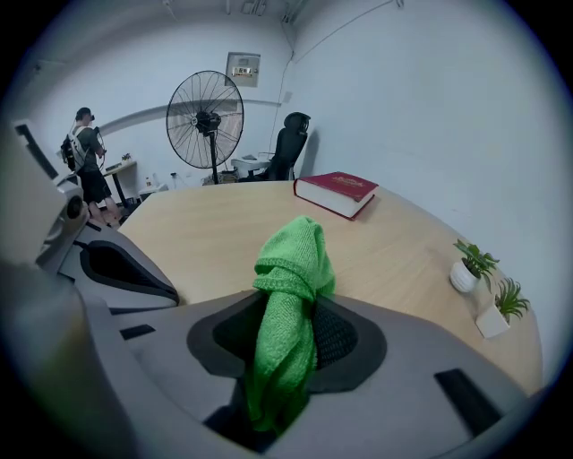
[INFO] viewer distance to the red book: 0.284 m
[INFO] the point at <260, 155> or the point at <306, 163> farther away: The point at <260, 155>
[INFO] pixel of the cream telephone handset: Not in frame
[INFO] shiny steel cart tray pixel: Not in frame
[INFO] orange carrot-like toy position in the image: No orange carrot-like toy in this image
[INFO] pixel of the green cloth: <292, 296>
